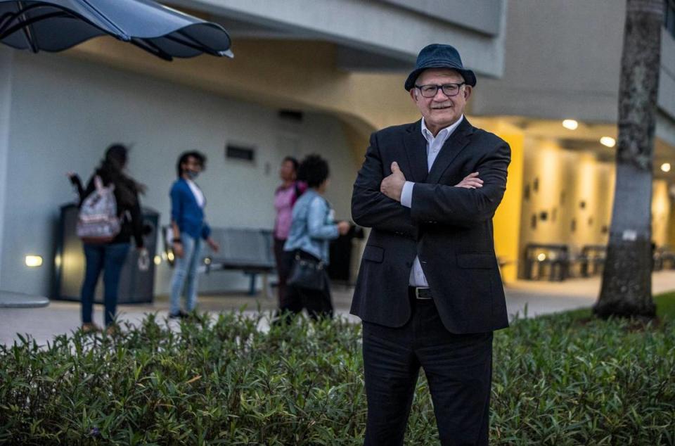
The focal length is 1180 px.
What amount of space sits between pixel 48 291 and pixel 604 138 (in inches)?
539

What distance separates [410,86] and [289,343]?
3.56 meters

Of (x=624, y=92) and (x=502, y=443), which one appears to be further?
(x=624, y=92)

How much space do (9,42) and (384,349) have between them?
16.9 ft

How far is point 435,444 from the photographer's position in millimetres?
5754

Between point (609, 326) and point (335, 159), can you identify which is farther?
point (335, 159)

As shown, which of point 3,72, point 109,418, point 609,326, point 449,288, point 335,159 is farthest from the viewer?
point 335,159

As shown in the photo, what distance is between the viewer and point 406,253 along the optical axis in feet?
14.8

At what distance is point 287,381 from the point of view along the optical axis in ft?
20.3

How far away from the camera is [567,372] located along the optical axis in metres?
7.06

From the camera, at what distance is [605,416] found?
6176 mm

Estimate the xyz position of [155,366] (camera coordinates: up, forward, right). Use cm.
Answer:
(-82, 671, -104)

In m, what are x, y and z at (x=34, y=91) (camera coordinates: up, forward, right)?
(1.51, 13.45, -3.47)

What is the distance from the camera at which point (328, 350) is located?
311 inches

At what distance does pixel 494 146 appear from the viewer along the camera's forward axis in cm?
455

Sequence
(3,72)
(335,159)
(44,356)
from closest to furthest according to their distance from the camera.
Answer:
(44,356) → (3,72) → (335,159)

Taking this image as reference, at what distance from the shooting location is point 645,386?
693 cm

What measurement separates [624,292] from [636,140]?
171 cm

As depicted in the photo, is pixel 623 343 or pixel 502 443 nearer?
pixel 502 443

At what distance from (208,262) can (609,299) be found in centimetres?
566

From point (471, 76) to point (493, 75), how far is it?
499 inches

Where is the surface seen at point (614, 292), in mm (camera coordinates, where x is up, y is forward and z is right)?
(-772, 12977, 3052)

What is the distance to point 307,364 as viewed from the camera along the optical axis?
7.06 meters
